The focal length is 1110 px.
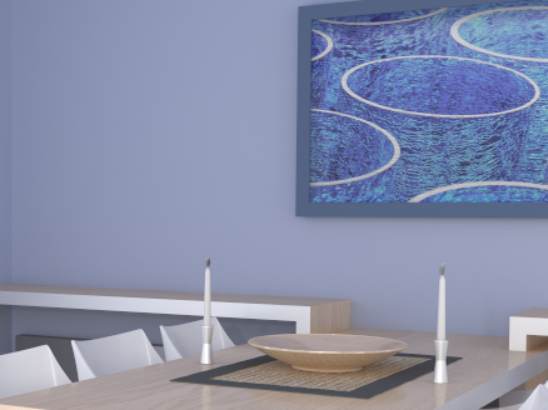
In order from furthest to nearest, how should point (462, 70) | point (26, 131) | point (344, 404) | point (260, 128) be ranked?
point (26, 131)
point (260, 128)
point (462, 70)
point (344, 404)

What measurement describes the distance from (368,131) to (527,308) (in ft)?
3.15

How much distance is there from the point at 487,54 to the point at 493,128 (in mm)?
292

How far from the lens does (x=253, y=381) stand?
3.18 meters

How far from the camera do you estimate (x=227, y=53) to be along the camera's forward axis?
5082 mm

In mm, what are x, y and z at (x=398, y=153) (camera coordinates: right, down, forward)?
(505, -210, 4679)

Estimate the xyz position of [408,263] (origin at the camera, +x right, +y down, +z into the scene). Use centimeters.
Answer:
(56, 25, 473)

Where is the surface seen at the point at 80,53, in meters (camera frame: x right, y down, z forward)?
(-0.94, -0.74, 5.41)

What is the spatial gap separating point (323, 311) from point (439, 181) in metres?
0.70

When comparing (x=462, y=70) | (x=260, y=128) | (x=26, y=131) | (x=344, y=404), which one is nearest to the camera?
(x=344, y=404)

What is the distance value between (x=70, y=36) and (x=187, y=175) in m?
0.95

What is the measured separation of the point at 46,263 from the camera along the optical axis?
216 inches

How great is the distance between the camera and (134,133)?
17.3ft

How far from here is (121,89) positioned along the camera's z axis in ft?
17.4

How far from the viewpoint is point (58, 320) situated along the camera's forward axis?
5.45m

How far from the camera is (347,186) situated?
4767 mm

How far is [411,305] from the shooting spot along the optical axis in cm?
472

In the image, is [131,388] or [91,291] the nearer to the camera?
[131,388]

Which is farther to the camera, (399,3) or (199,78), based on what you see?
(199,78)

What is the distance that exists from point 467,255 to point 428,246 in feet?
0.54

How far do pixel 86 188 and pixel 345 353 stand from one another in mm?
2457

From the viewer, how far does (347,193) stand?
4.77m

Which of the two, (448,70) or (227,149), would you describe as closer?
(448,70)
